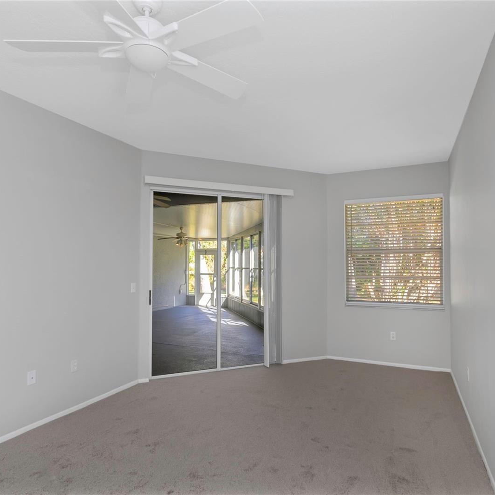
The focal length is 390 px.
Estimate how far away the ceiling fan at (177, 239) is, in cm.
471.9
